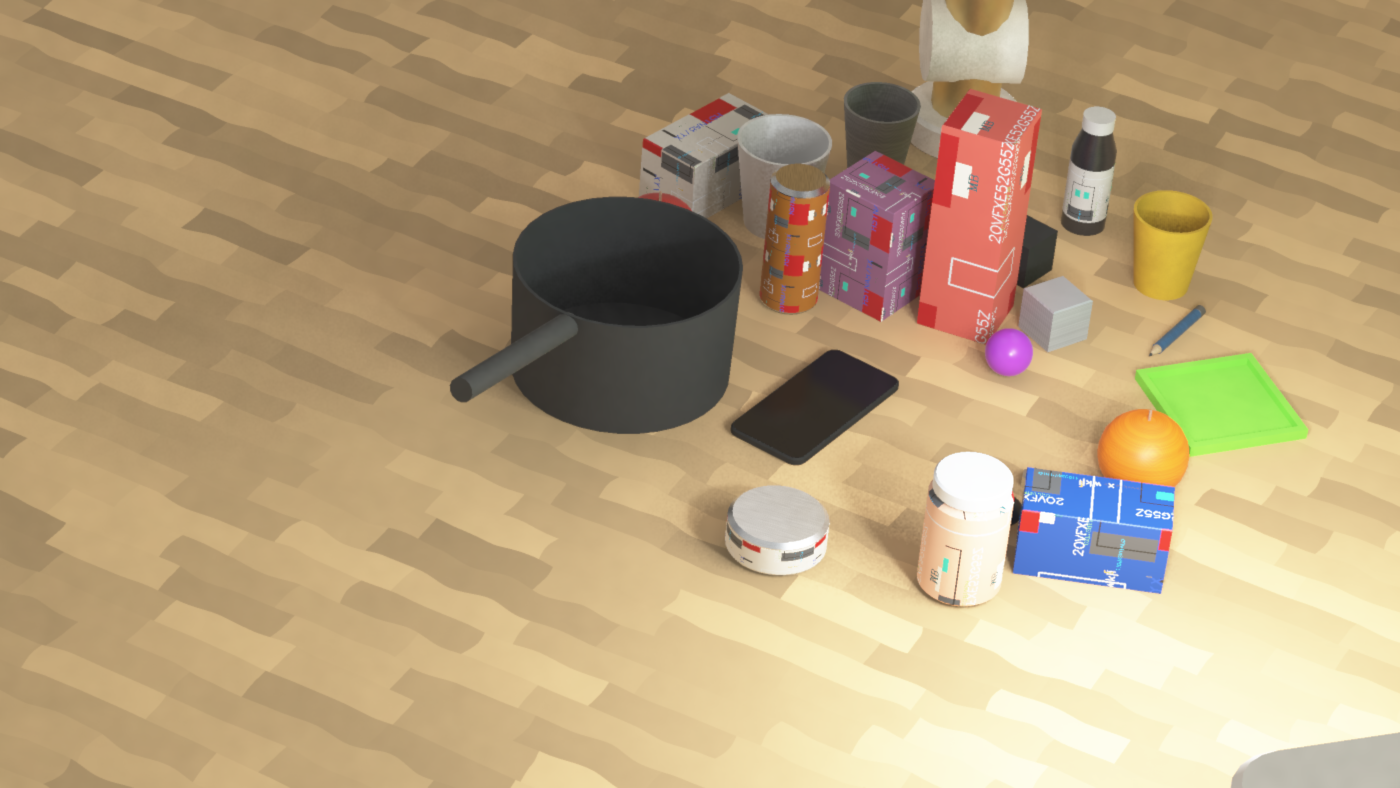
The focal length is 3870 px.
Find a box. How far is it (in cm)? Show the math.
Location: (698, 156)
Edge pixels: (651, 134), (738, 162)
Size in pixels = √((738 − 651)² + (162 − 134)²) = 91 px
Physical size ≈ 8.5 cm
Depth = focal length × physical size ÷ size in pixels = 3870 × 8.5 ÷ 91 = 361.5 cm
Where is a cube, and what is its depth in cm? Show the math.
Location: (1055, 314)
Edge pixels: (1018, 326), (1092, 301)
Size in pixels = √((1092 − 1018)² + (326 − 301)²) = 78 px
Physical size ≈ 7.2 cm
Depth = focal length × physical size ÷ size in pixels = 3870 × 7.2 ÷ 78 = 357.2 cm
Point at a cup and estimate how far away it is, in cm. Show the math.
Location: (1168, 242)
Edge pixels: (1172, 299), (1173, 191)
Size in pixels = √((1173 − 1172)² + (299 − 191)²) = 108 px
Physical size ≈ 10.0 cm
Depth = focal length × physical size ÷ size in pixels = 3870 × 10.0 ÷ 108 = 358.3 cm
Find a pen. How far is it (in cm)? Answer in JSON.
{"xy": [1177, 330], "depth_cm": 350.8}
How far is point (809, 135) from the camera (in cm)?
359.8
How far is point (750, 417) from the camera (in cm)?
335.9
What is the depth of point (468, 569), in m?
3.18
